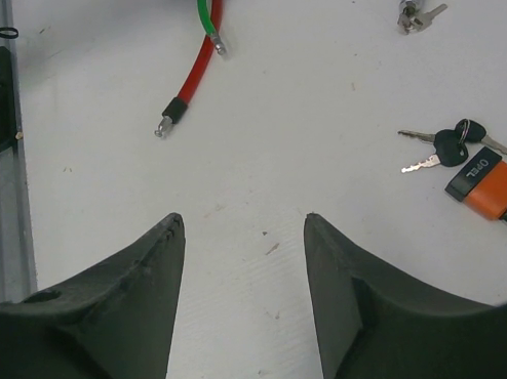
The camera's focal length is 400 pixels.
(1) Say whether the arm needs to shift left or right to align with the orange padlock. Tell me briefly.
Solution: The answer is right.
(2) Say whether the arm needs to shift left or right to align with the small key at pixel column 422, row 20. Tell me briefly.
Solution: The answer is right.
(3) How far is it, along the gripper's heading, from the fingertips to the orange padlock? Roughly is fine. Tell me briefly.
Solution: Around 10 cm to go.
